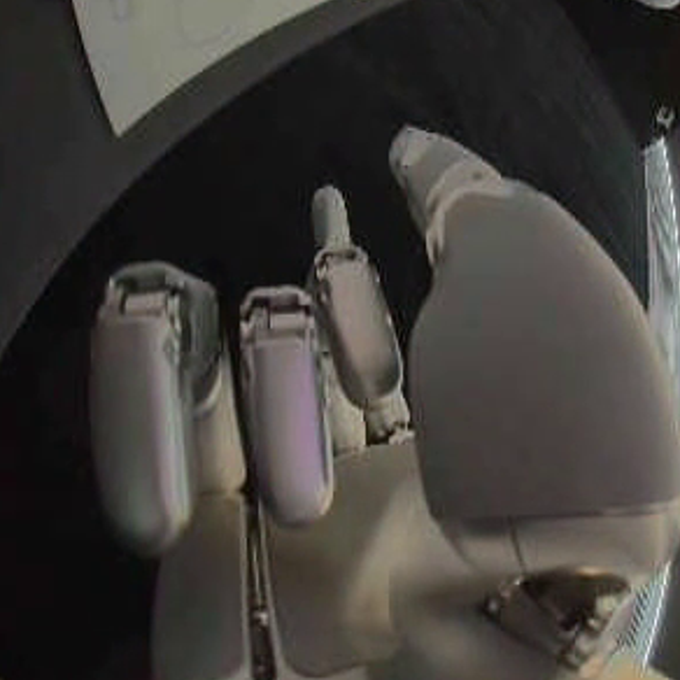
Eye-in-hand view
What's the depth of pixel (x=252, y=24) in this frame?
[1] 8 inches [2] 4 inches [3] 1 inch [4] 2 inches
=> [1] 8 inches
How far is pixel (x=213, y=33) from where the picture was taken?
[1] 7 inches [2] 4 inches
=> [1] 7 inches
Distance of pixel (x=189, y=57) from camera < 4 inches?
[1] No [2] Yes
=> [1] No
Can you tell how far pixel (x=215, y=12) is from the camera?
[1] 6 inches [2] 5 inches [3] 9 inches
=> [1] 6 inches
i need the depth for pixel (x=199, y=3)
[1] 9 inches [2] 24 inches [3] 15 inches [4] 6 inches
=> [4] 6 inches
